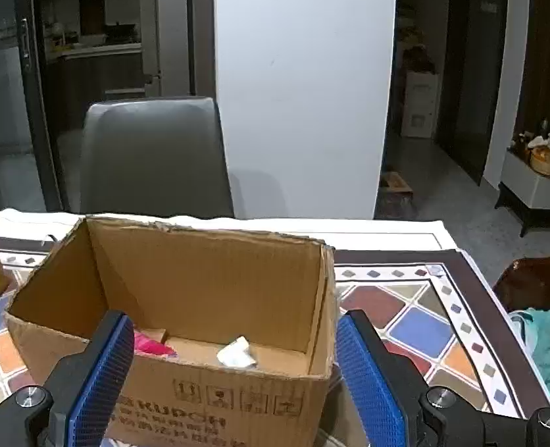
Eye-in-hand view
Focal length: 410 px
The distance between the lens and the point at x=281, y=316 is 15.4 in.
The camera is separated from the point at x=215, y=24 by 46.8 in.
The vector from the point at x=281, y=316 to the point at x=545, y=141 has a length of 87.0 in.
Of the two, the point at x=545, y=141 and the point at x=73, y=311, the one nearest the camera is the point at x=73, y=311.
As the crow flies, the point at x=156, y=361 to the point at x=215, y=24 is 47.6 in.
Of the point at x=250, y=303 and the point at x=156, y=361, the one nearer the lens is the point at x=156, y=361.
